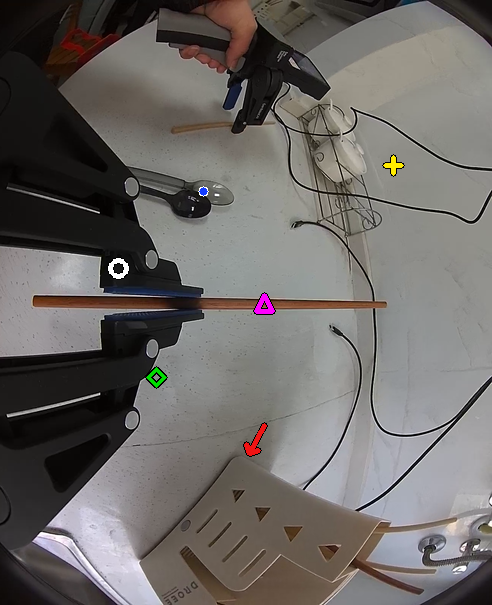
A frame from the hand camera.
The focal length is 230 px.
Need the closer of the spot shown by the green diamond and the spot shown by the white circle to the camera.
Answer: The spot shown by the white circle
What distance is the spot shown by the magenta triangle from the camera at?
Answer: 0.14 m
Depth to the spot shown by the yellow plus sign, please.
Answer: 0.35 m
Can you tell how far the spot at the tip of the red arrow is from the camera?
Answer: 0.23 m
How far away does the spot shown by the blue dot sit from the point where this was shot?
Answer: 0.23 m
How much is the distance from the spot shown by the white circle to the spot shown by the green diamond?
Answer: 0.15 m
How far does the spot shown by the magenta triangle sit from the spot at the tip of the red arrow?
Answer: 0.20 m
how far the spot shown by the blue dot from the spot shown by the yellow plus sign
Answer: 0.39 m
